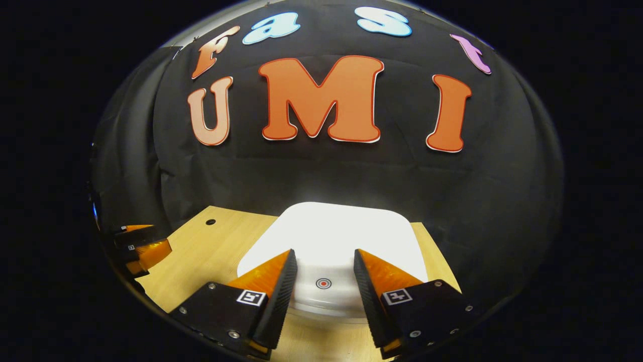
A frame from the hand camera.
Q: I want to know how far the spot at pixel 346,105 is from the camera.
[a] 0.619 m
[b] 0.366 m
A: [b]
Q: i need the depth for the spot at pixel 216,207
[a] 0.353 m
[b] 0.753 m
[c] 1.100 m
[d] 0.515 m
A: [b]
Q: What's the distance from my viewpoint to the spot at pixel 375,80?
[a] 0.315 m
[b] 0.122 m
[c] 0.196 m
A: [a]
Q: Report the depth value at the spot at pixel 250,196.
[a] 0.644 m
[b] 0.296 m
A: [a]
Q: Depth reading at the spot at pixel 371,126?
[a] 0.392 m
[b] 0.184 m
A: [a]
